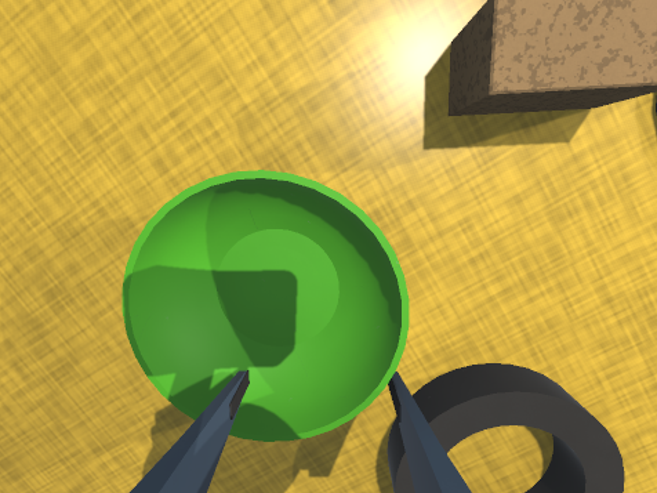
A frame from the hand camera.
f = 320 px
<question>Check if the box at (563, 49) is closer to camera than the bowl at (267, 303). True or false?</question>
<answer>True.</answer>
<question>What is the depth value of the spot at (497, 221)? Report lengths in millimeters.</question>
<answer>Approximately 163 millimeters.</answer>
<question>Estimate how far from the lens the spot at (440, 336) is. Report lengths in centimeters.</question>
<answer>Approximately 17.6 centimeters.</answer>
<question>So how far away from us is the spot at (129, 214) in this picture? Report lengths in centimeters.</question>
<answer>Approximately 16.4 centimeters.</answer>
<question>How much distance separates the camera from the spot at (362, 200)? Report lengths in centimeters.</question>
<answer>Approximately 16.1 centimeters.</answer>
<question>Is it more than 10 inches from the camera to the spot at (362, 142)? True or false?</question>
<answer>False.</answer>
